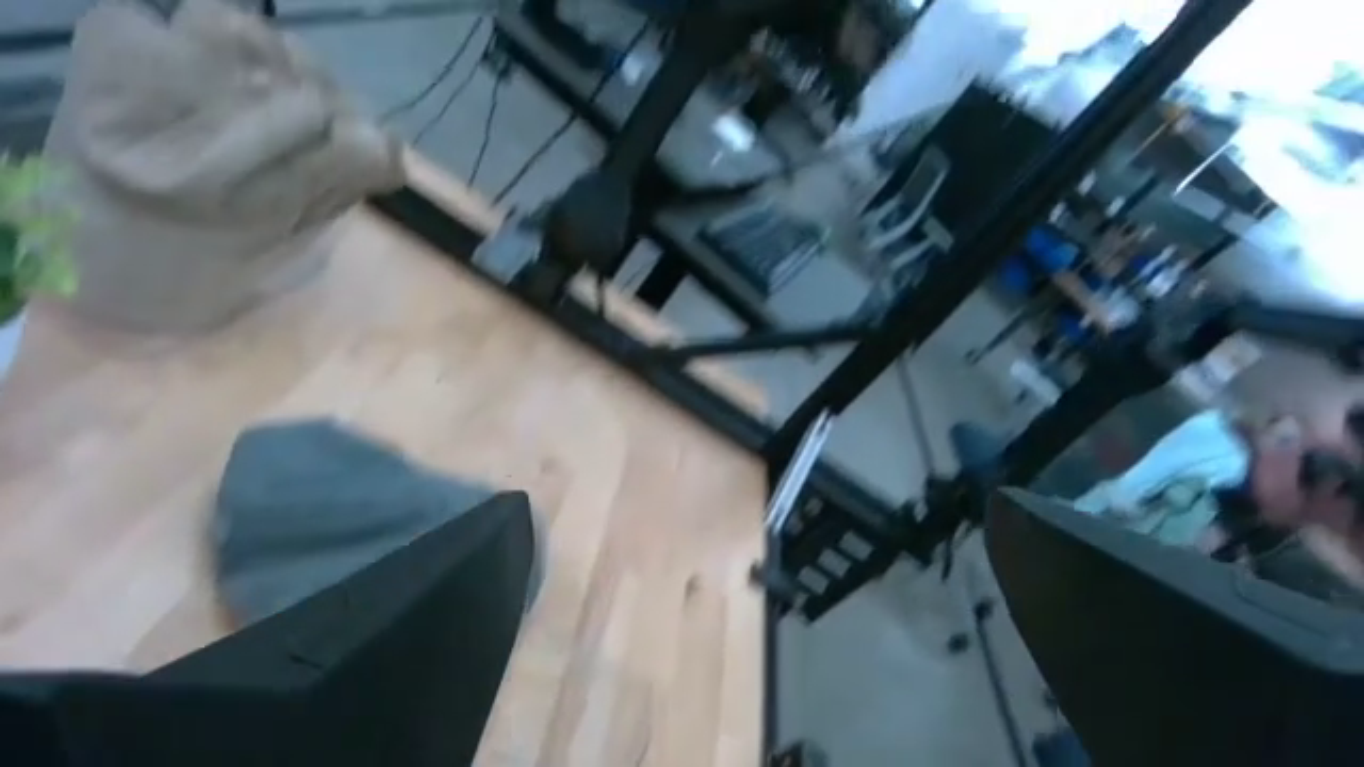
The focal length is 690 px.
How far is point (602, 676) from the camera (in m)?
0.528
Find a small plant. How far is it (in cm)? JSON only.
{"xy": [35, 216], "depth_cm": 34.0}
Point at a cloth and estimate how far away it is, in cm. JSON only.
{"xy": [329, 501], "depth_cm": 42.8}
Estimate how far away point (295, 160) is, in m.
0.489
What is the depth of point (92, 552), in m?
0.383
